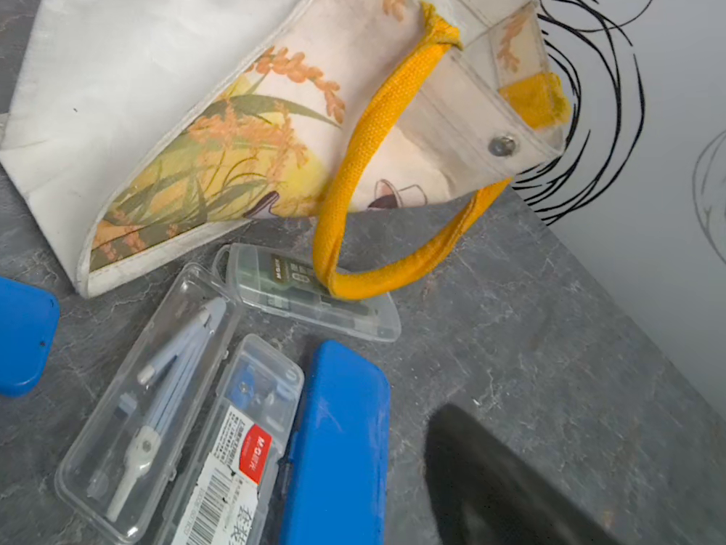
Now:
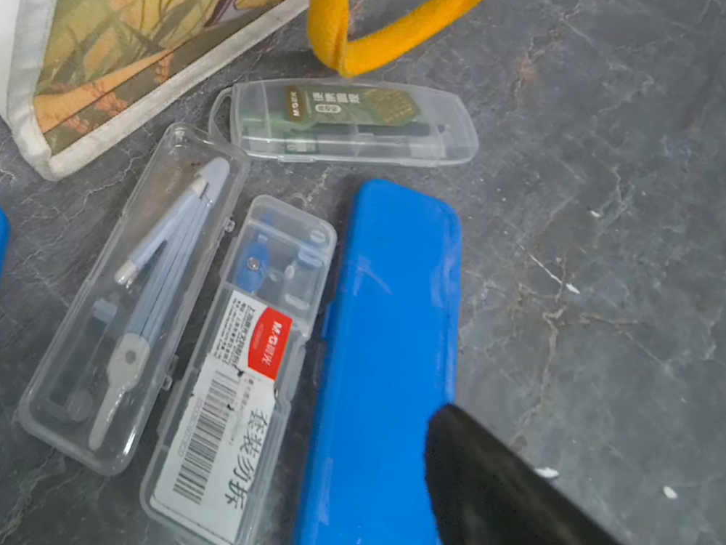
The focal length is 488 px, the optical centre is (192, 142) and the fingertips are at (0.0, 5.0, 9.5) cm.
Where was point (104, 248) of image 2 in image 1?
[131, 351]
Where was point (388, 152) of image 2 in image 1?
[339, 322]
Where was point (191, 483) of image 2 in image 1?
out of view
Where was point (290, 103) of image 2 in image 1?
[275, 267]
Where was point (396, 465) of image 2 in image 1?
out of view
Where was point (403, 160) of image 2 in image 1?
[349, 330]
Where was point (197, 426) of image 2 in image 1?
[200, 511]
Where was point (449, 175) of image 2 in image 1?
[378, 350]
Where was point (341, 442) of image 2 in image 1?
out of view
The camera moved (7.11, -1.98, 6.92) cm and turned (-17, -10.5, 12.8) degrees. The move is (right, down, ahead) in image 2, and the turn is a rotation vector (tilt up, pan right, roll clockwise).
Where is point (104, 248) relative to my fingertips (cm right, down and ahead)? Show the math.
Same point in image 1: (131, 351)
Lens distortion: small
Without the rotation = (131, 351) rotated by (17, 10.5, -12.8) degrees = (251, 194)
Shift in x = 251 - 104 = 147 px
Pixels from centre = 251 - 192 = 59 px
Depth = (focal length · move right - pixels from centre · move ahead) / shift = (488 · 7.11 - 59 · 6.92) / 147 = (3469.68 - 408.28) / 147 = 3061.4 / 147 = 20.8 cm
Right of the camera ≈ -3.8 cm
Down from the camera ≈ 4.2 cm
Offset = (right, down, depth) - fingertips = (-3.8, 4.2, 20.8) - (0.0, 5.0, 9.5) = (-3.8, -0.8, 11.3) cm
Would closing now pinch that exact spot? no
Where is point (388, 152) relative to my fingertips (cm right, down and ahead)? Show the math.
Same point in image 1: (339, 322)
Lens distortion: small
Without the rotation = (339, 322) rotated by (17, 10.5, -12.8) degrees = (454, 131)
Shift in x = 454 - 388 = 66 px
Pixels from centre = 454 - 192 = 262 px
Depth = (focal length · move right - pixels from centre · move ahead) / shift = (488 · 7.11 - 262 · 6.92) / 66 = (3469.68 - 1813.04) / 66 = 1656.64 / 66 = 25.1 cm
Right of the camera = (x - centre x) · depth / focal length = (388 - 192) · 25.1 / 488 = 10.1 cm
Down from the camera = (y - centre y) · depth / focal length = (152 - 142) · 25.1 / 488 = 0.5 cm
Offset = (right, down, depth) - fingertips = (10.1, 0.5, 25.1) - (0.0, 5.0, 9.5) = (10.1, -4.5, 15.6) cm
Would closing now pinch that exact spot? no
